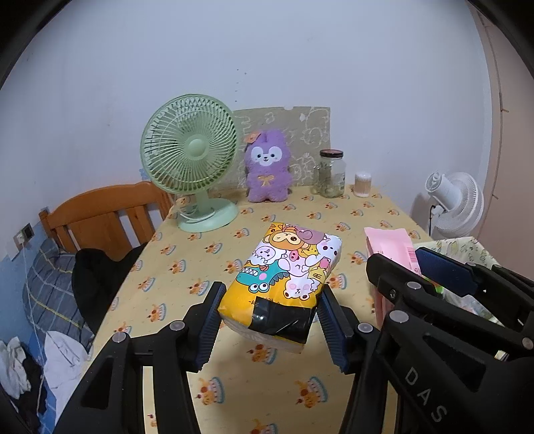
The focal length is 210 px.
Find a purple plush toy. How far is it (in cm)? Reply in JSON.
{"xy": [266, 172], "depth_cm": 56.1}
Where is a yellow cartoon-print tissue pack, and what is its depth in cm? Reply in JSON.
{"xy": [287, 277], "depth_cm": 10.7}
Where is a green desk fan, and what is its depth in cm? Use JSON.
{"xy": [190, 160], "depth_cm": 35.8}
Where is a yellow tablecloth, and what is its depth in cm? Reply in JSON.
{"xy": [283, 213], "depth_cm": 53.3}
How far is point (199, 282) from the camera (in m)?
0.342
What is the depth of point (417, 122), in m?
0.566
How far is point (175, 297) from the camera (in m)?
0.313
